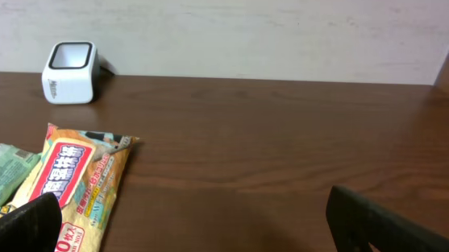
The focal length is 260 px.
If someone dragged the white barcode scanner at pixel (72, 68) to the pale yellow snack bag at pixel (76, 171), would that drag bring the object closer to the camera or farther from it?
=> closer
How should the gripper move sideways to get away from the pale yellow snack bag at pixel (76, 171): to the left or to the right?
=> right
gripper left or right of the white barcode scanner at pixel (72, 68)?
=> right
